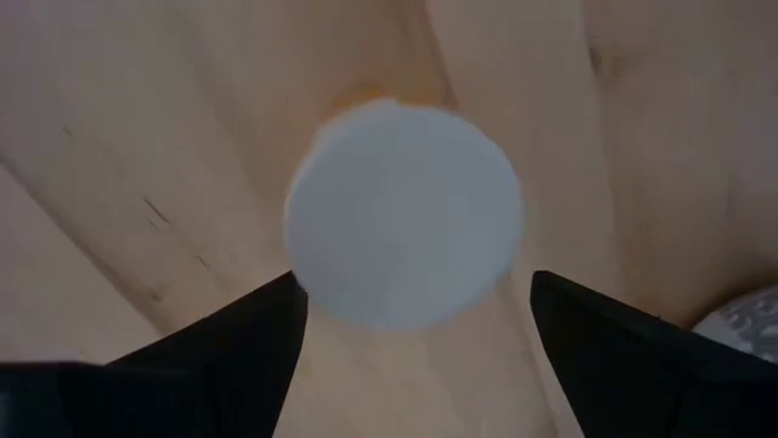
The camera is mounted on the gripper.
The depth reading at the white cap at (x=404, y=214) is 7.6 centimeters.
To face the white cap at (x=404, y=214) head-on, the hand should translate 0.8 centimeters to the left and 3.1 centimeters up.
